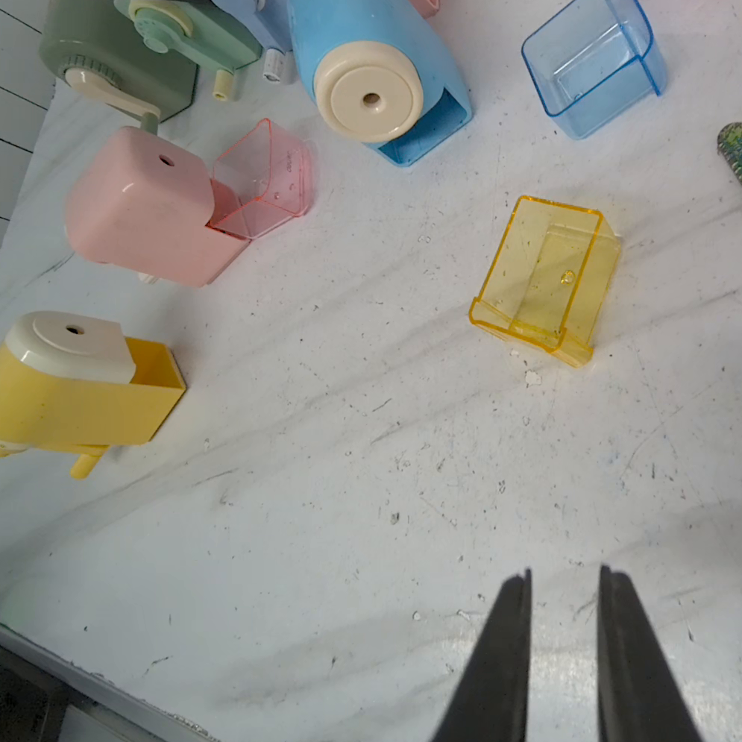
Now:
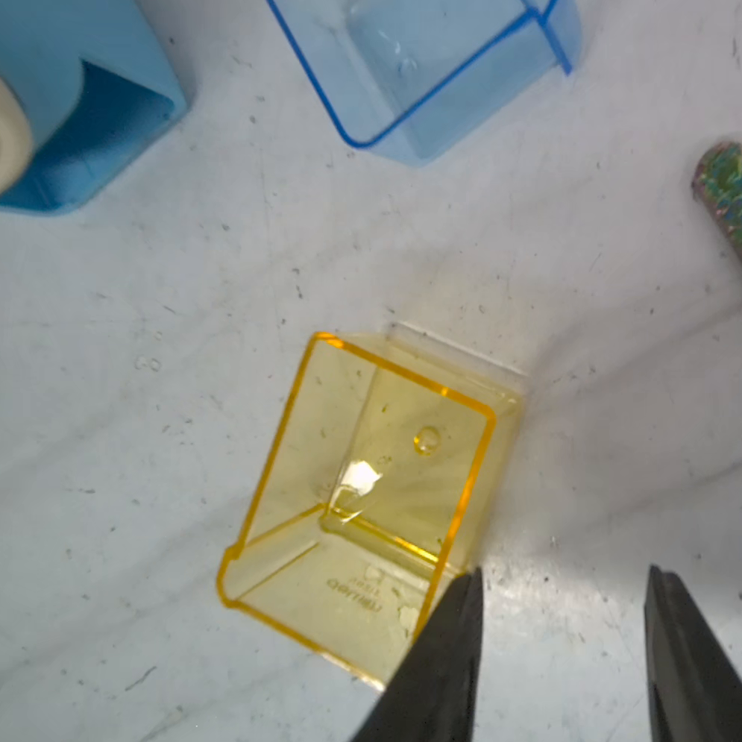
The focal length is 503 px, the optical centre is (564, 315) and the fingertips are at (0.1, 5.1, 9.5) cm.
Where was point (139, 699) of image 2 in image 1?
[379, 416]
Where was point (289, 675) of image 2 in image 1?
[460, 407]
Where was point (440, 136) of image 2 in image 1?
[589, 126]
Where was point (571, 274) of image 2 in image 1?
[647, 192]
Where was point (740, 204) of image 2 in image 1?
[738, 152]
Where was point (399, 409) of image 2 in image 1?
[553, 258]
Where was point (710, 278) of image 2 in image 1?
[722, 194]
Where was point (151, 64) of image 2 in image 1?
[463, 96]
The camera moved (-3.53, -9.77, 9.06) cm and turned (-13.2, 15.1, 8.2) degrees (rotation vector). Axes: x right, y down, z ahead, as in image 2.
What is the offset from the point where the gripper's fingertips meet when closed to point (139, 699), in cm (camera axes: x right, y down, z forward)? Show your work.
In image 1: (379, 416)
Lens distortion: small
With the camera's turn undone = (379, 416) rotated by (13.2, -15.1, -8.2) degrees = (227, 343)
Shift in y = 343 - 699 = -356 px
Pixels from centre = 343 - 315 = 28 px
Depth = (focal length × move down - pixels from centre × move ahead) / shift = (503 × (-9.77) - 28 × 9.06) / (-356) = (-4914.31 - 253.68) / (-356) = -5167.99 / (-356) = 14.5 cm
Right of the camera ≈ -12.3 cm
Down from the camera ≈ 10.4 cm
Offset = (right, down, depth) - fingertips = (-12.3, 10.4, 14.5) - (0.1, 5.1, 9.5) = (-12.4, 5.3, 5.0) cm
Would the fingertips close on that exact spot? no
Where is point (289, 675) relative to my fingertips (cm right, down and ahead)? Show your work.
In image 1: (460, 407)
Lens distortion: small
With the camera's turn undone = (460, 407) rotated by (13.2, -15.1, -8.2) degrees = (321, 318)
Shift in y = 318 - 675 = -357 px
Pixels from centre = 318 - 315 = 3 px
Depth = (focal length × move down - pixels from centre × move ahead) / shift = (503 × (-9.77) - 3 × 9.06) / (-357) = (-4914.31 - 27.18) / (-357) = -4941.49 / (-357) = 13.8 cm
Right of the camera ≈ -7.6 cm
Down from the camera ≈ 9.2 cm
Offset = (right, down, depth) - fingertips = (-7.6, 9.2, 13.8) - (0.1, 5.1, 9.5) = (-7.7, 4.1, 4.3) cm
Would the fingertips close on that exact spot? no
